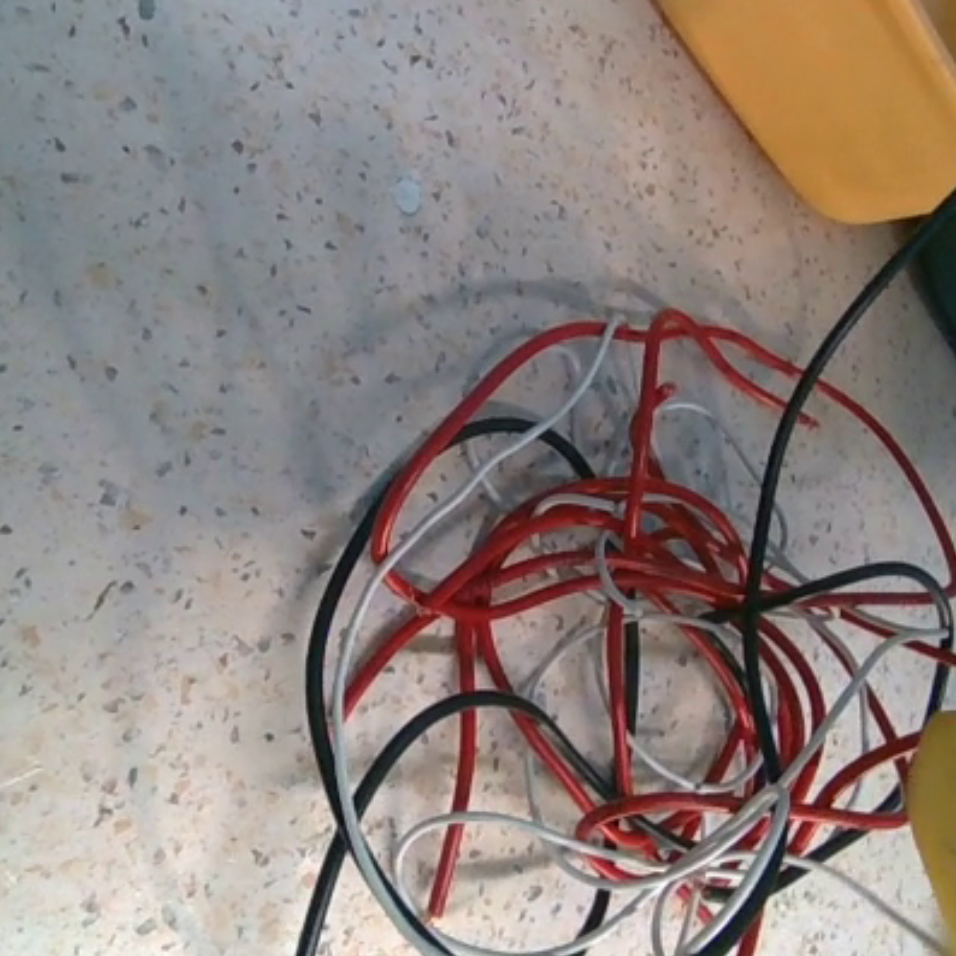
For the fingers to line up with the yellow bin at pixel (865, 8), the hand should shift 3.9 inches to the right.
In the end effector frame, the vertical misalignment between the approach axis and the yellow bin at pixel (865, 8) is 2.3 inches up.
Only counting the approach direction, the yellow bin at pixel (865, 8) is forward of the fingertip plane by 6.9 inches.
